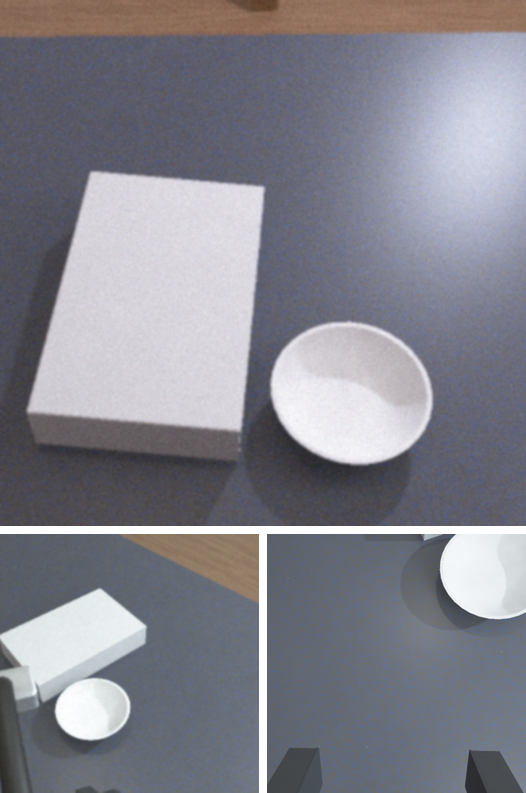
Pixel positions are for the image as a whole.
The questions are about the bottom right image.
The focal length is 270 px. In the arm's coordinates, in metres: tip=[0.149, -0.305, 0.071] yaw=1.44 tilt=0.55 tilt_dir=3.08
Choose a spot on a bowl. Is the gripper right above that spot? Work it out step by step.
Bowl: pixel (495, 573)
Spot straight below the gripper: (399, 744)
Error right in the image ≈ 0.107 m
Error up in the image ≈ 0.185 m
Image right, in the arm's axes = (cos(yaw), sin(yaw)) = (cos(1.44), sin(1.44)) = (0.130, 0.991)
Image up, in the arm's axes = (-sin(yaw), cos(yaw)) = (-0.991, 0.130)
Move = error right · image right + error up · image up = 0.107 · (0.130, 0.991) + 0.185 · (-0.991, 0.130) = (-0.169, 0.130) m
New position = tip + move = (0.149, -0.305) + (-0.169, 0.130) = (-0.020, -0.175) m
Length of the move = √((-0.169)² + 0.130²) = 0.213 m
Lined up (within 0.02 m)? 0.213 ≥ 0.02, so no
